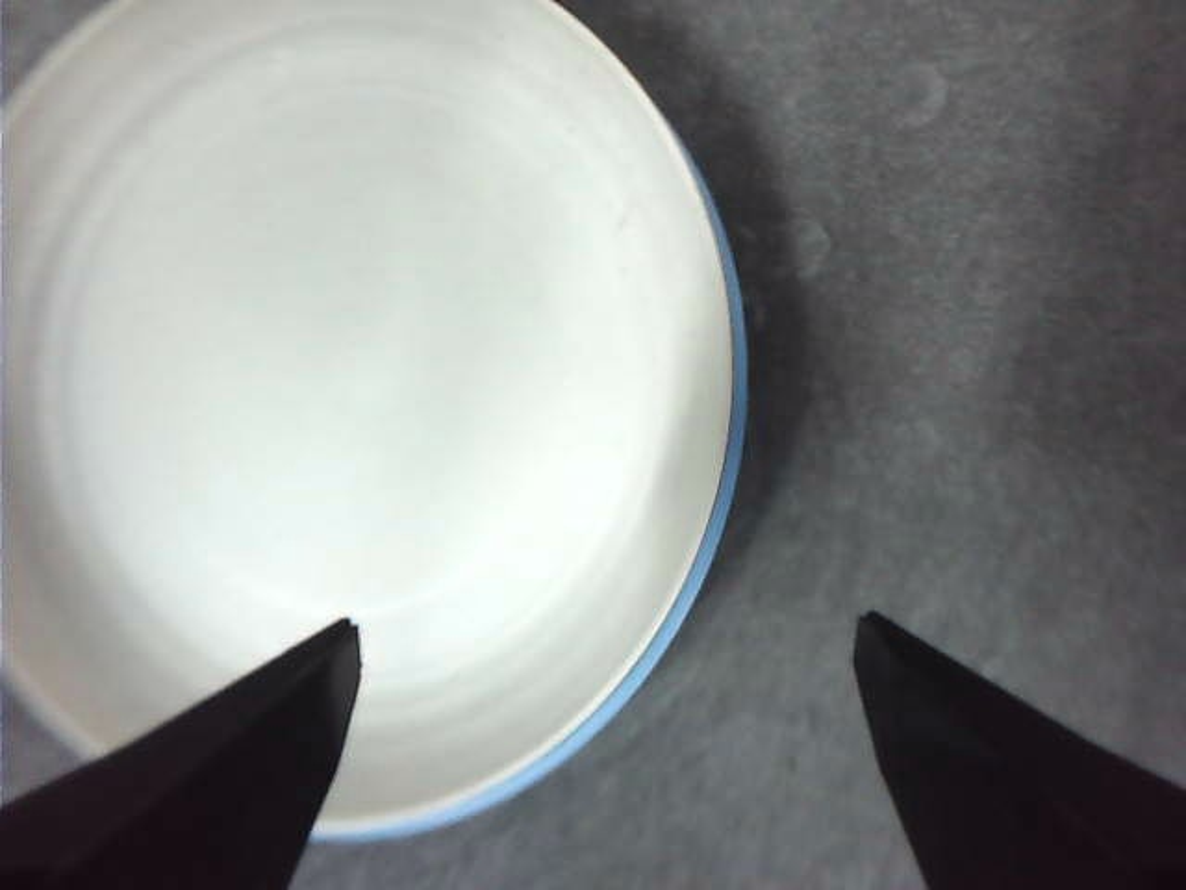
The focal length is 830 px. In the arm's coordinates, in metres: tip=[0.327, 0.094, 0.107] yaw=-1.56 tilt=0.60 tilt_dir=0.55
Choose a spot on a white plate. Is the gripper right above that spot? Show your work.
White plate: at (373, 310)
Going straight down, the gripper lands at: (719, 611)
Gap right in the image ≈ -0.089 m
Gap up in the image ≈ 0.076 m
Image right, in the arm's axes = (cos(yaw), sin(yaw)) = (cos(-1.56), sin(-1.56)) = (0.011, -1.000)
Image up, in the arm's axes = (-sin(yaw), cos(yaw)) = (1.000, 0.011)
Move = gap right * image right + gap up * image up = -0.089 * (0.011, -1.000) + 0.076 * (1.000, 0.011) = (0.075, 0.090) m
Target = tip + move = (0.327, 0.094) + (0.075, 0.090) = (0.402, 0.184) m
Length of the move = sqrt(0.075^2 + 0.090^2) = 0.117 m
Lined up (within 0.02 m)? 0.117 >= 0.02, so no
